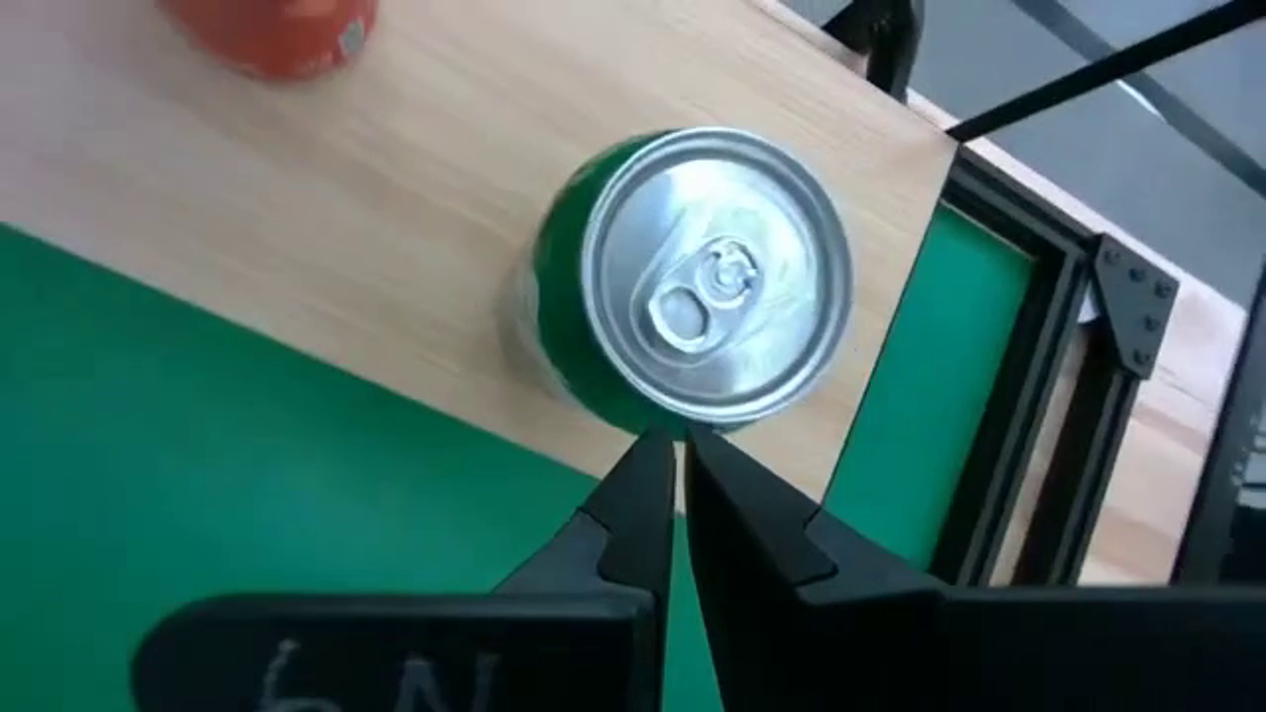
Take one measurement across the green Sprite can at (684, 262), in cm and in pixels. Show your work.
Physical size ~ 5.6 cm
Endpoints: (684, 131), (684, 422)
Apparent size = 422 - 131 = 291 px
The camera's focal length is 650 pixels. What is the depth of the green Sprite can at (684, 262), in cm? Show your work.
Distance from the camera = focal length * physical size / apparent size = 650 * 5.6 / 291 = 12.5 cm
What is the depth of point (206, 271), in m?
0.20
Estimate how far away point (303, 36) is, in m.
0.18
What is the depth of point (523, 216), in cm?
23.2
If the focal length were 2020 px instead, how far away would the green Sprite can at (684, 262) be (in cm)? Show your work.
Distance from the camera = focal length * physical size / apparent size = 2020 * 5.6 / 291 = 38.9 cm
